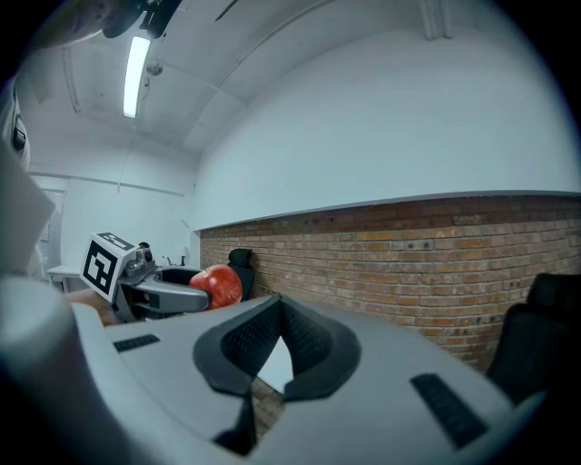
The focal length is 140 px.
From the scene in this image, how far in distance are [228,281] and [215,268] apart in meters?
0.028

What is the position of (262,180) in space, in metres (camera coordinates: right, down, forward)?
(-0.196, -0.418, 1.068)

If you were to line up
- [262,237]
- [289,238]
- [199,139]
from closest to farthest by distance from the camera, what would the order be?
[289,238]
[262,237]
[199,139]

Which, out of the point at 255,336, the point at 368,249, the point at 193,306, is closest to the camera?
the point at 255,336

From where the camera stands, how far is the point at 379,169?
0.571m

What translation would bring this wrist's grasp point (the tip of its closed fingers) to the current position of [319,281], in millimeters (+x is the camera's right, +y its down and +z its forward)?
(221, 284, 770)

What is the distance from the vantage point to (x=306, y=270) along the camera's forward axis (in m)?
0.945

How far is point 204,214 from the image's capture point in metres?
1.810

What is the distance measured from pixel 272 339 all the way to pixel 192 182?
3030 millimetres

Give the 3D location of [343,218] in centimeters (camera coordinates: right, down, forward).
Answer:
(35.0, -8.2, 81.1)

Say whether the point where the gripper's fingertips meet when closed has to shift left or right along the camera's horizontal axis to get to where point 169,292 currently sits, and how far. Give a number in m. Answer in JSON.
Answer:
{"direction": "left", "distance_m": 0.128}

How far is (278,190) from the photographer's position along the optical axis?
37.76 inches

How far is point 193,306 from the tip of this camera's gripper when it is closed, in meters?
0.112

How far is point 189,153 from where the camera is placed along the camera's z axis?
7.276 feet

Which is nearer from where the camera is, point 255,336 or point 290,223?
point 255,336

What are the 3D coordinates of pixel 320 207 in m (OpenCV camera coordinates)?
(0.192, -0.137, 0.760)

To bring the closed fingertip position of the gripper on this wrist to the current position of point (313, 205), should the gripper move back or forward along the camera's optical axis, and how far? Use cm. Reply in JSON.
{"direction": "forward", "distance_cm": 67.9}

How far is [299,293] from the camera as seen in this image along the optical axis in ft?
3.152

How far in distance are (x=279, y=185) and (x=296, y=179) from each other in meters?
0.147

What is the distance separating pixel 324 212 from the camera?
2.932 ft

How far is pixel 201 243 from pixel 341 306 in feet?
7.961

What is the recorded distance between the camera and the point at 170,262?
1.879m

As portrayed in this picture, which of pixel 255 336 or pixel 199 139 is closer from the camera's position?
pixel 255 336

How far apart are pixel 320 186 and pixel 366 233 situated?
382 mm

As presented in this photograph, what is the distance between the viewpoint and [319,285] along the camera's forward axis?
34.41 inches

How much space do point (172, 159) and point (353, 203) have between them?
3103 millimetres

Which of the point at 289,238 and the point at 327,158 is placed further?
the point at 289,238
